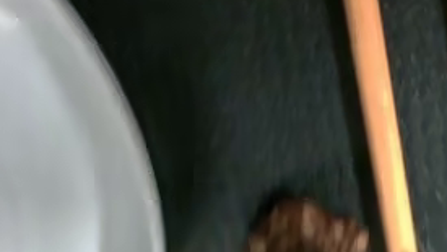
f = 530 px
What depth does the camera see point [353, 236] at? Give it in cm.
~13.3cm.
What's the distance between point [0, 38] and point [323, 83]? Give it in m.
~0.076m.
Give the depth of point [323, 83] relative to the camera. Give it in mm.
~128mm.
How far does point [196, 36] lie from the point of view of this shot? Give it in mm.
~130mm.
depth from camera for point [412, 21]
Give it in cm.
~12.2cm.
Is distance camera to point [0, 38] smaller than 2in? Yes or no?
No.
